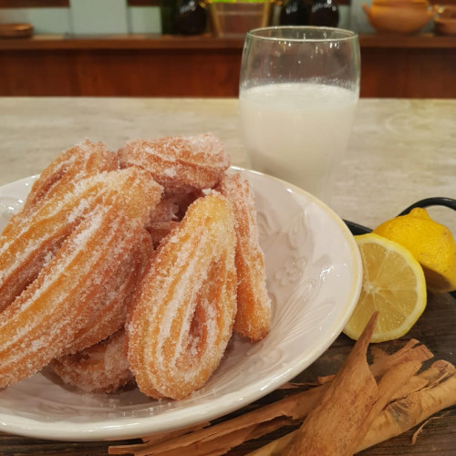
required jaw opening for the glass of milk near (x=299, y=101) ... 3.1 inches
real length of the lemon slice near (x=388, y=289) ... 2.2 inches
far object the glass of milk near (x=299, y=101) vs the lemon slice near (x=388, y=289) ... the glass of milk
